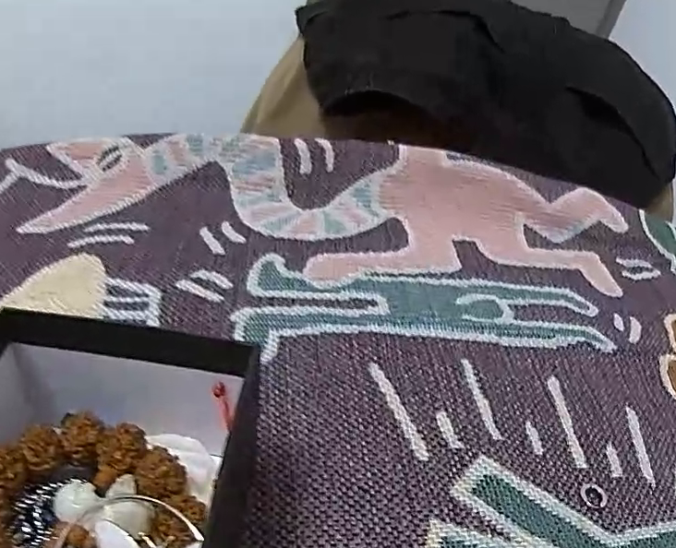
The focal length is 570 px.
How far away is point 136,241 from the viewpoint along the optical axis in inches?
13.44

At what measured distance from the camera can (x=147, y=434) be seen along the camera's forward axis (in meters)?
0.20

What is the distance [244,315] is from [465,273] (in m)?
0.15

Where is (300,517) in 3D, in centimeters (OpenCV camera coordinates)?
(-1.6, 8.7, 19.5)

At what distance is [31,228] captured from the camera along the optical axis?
0.34 metres

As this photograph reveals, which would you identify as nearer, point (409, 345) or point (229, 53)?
point (409, 345)

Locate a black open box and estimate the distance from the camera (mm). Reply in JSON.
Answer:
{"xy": [52, 499], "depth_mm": 160}

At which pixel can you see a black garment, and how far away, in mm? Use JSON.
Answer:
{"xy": [486, 65], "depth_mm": 609}

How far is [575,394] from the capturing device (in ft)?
0.90

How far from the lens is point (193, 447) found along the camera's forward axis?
19.6 cm

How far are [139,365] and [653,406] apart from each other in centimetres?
26.4

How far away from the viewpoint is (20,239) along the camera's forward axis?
333mm

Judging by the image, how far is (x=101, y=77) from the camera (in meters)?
1.49

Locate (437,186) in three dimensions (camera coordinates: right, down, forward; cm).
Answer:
(7.0, -6.6, 41.7)

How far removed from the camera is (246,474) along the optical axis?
0.18 m

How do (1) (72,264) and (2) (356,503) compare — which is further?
(1) (72,264)

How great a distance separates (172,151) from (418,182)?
0.18 meters

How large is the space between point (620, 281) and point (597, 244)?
44 millimetres

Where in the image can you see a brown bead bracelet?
(15, 527)

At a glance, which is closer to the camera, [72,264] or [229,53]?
[72,264]
